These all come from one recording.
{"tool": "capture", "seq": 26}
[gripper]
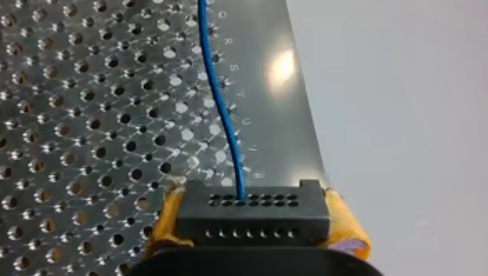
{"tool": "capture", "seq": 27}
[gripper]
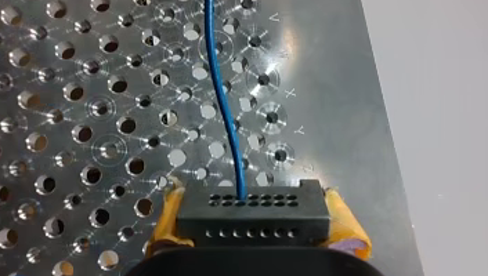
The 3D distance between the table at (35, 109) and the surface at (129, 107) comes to 41 mm.
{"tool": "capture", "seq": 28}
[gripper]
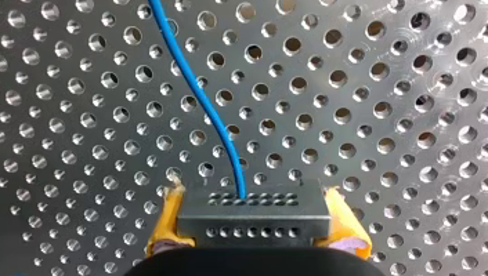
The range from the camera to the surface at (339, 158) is 228 mm.
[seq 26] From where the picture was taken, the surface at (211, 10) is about 304 mm away.
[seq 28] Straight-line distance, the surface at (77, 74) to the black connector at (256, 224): 165 mm.
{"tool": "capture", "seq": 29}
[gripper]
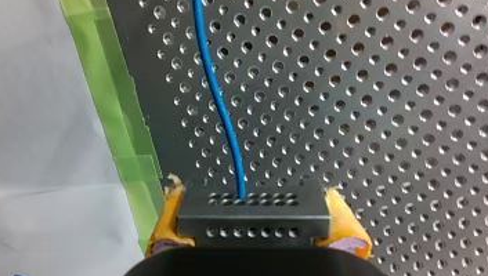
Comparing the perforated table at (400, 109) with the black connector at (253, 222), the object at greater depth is the perforated table.
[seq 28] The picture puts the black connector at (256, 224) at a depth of 107 mm.
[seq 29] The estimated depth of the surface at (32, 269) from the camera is 488 mm.
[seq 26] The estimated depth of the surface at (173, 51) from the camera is 300 mm.
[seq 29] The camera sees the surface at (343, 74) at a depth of 316 mm.
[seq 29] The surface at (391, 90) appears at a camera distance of 315 mm.
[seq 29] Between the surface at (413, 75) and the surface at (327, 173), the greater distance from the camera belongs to the surface at (327, 173).
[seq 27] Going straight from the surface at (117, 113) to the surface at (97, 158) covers 23 mm.
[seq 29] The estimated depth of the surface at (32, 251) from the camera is 477 mm.
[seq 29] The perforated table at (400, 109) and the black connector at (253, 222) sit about 246 mm from each other.
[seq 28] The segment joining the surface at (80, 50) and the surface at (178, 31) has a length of 55 mm.
